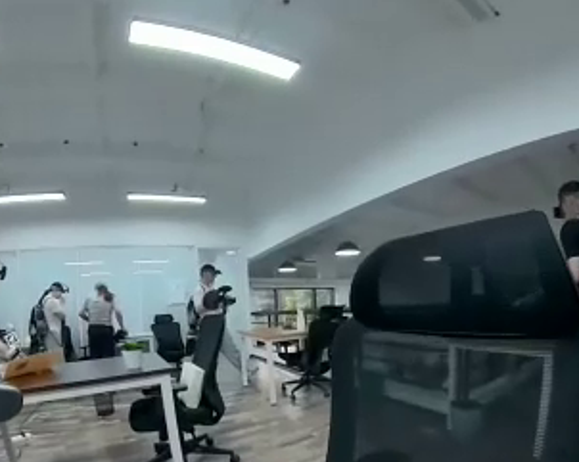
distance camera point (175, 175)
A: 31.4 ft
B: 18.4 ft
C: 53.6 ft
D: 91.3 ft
B
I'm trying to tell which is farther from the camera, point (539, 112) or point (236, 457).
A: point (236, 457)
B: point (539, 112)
B
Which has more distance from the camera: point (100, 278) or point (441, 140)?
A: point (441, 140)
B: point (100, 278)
B
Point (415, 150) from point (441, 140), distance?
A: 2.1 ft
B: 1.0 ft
B
